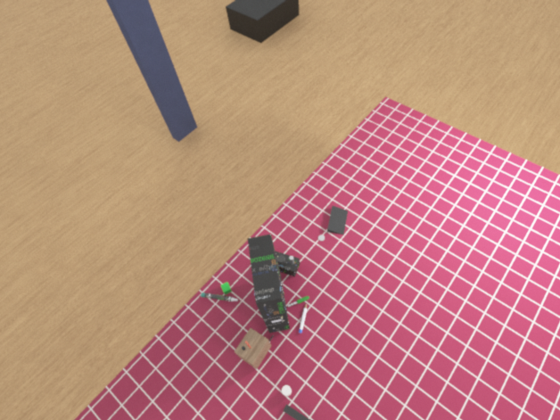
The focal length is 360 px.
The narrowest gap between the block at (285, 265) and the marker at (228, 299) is 0.129 m.
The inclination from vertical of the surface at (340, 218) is 72°.
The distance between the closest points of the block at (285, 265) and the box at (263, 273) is 0.008 m.
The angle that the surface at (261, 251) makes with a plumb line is 90°.
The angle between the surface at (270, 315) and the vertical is 0°.
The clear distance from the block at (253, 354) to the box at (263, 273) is 0.025 m.
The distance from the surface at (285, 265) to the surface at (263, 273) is 0.249 m.
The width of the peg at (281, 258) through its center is 0.023 m.
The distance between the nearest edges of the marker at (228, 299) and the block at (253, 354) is 0.107 m.
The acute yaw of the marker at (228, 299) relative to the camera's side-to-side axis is 11°.
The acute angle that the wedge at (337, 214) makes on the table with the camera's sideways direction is 76°.
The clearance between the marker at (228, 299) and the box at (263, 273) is 0.070 m.
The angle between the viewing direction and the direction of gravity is 33°.
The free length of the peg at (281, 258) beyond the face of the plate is 0.016 m.
